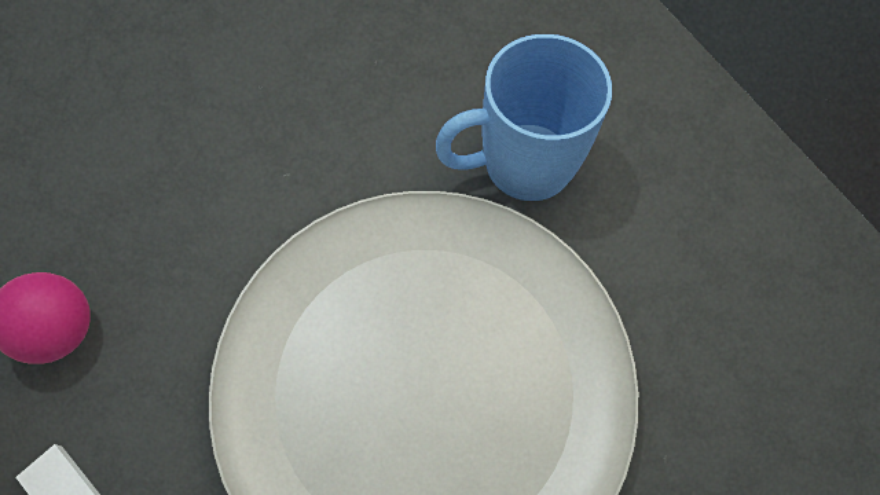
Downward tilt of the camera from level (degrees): 67
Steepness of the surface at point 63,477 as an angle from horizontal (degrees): 0
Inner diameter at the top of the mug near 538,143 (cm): 7.2
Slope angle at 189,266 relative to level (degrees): 0
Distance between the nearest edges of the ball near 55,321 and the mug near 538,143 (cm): 24.2
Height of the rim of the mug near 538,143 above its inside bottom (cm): 9.2
